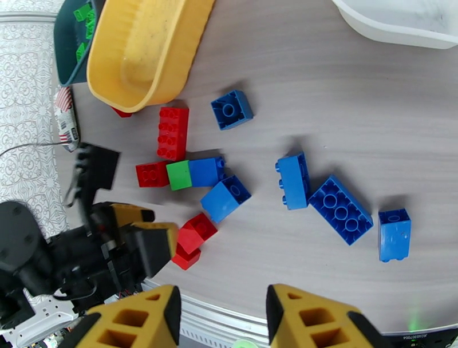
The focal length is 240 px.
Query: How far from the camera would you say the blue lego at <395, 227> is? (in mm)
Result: Around 167 millimeters
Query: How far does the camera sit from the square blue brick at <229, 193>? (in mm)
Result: Around 245 millimeters
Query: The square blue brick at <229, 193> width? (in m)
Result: Around 0.032 meters
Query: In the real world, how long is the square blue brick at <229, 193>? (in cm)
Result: Around 4.8 centimeters
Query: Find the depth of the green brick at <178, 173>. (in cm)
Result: Around 28.4 centimeters
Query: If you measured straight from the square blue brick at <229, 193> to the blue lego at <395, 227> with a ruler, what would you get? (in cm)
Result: Around 16.6 centimeters
